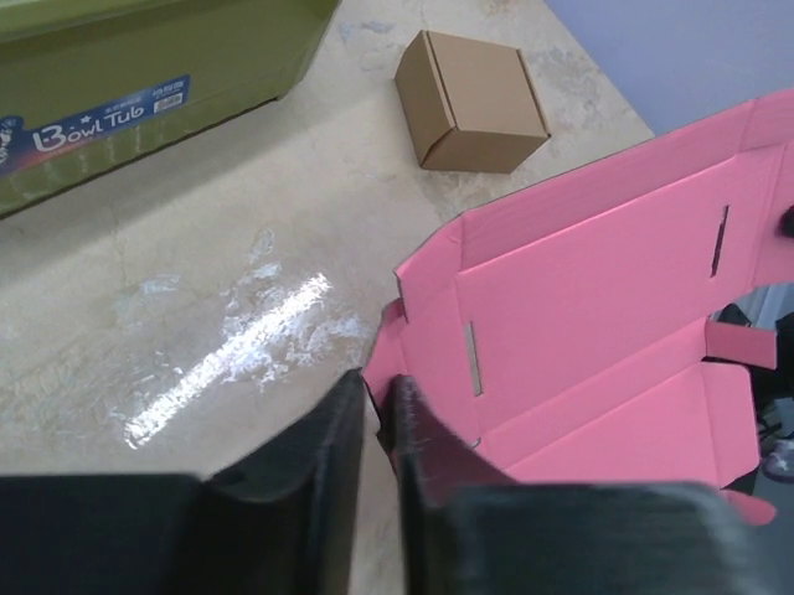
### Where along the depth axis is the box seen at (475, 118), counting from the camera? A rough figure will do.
41 cm

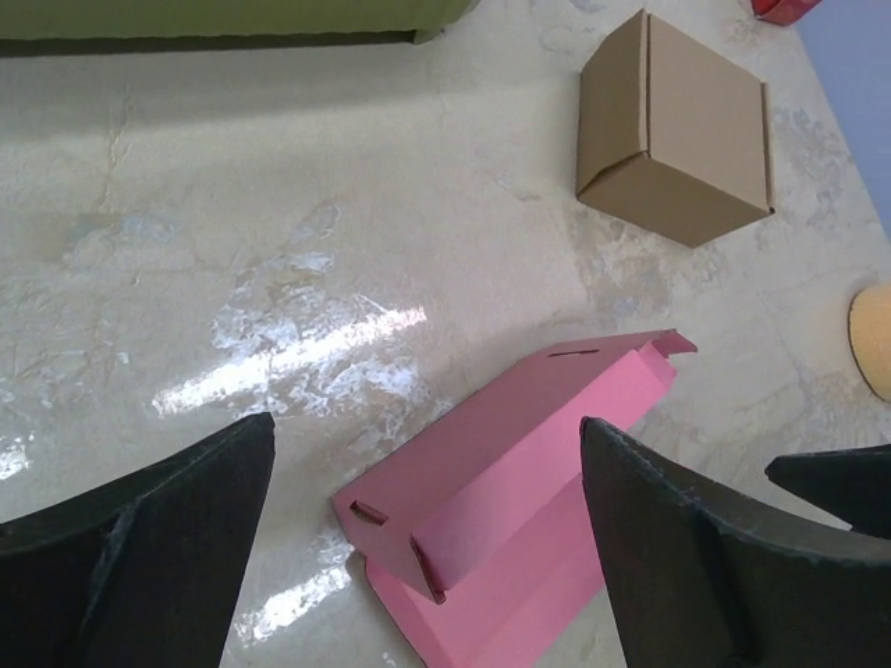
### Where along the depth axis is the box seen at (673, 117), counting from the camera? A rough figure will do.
31 cm

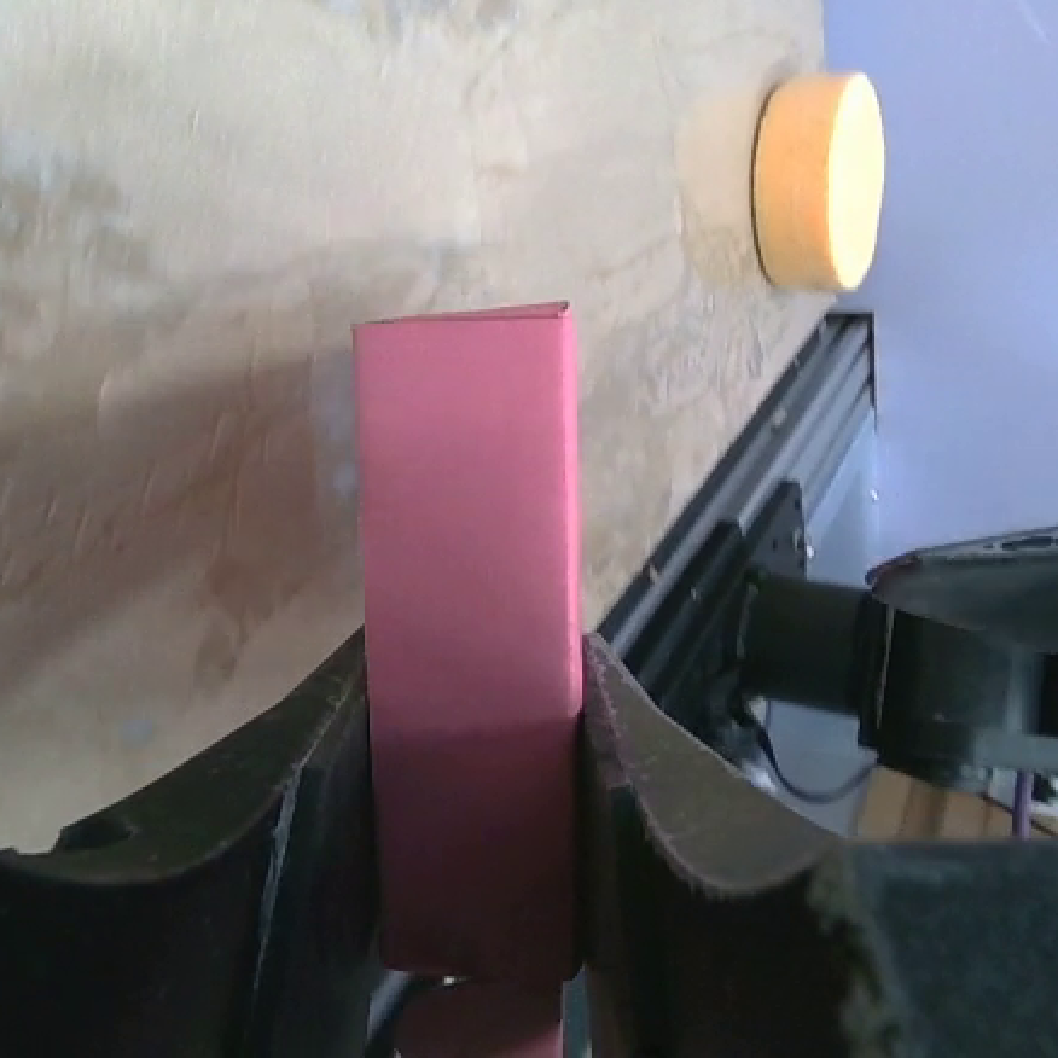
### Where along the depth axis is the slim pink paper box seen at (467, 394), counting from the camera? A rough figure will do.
10 cm

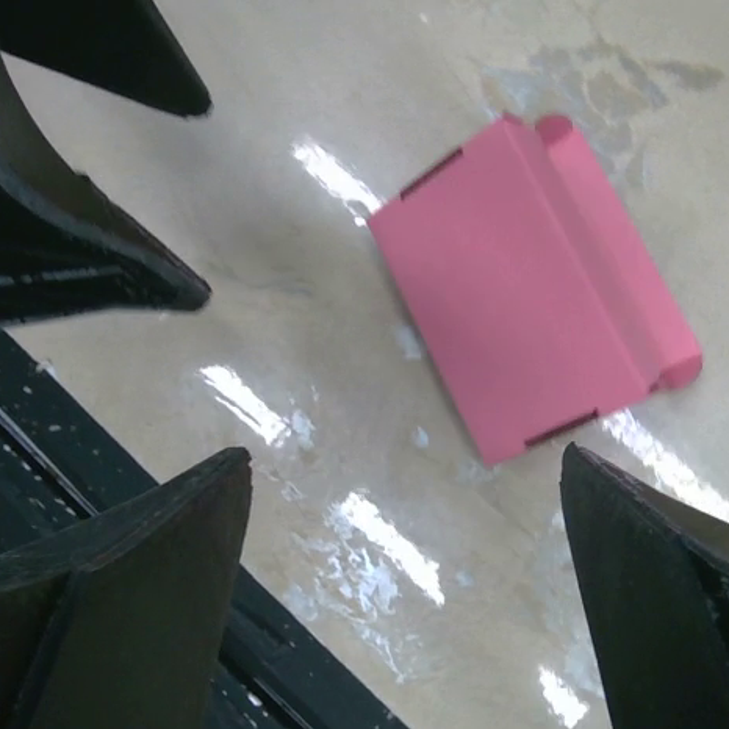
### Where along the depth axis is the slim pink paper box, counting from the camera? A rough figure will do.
25 cm

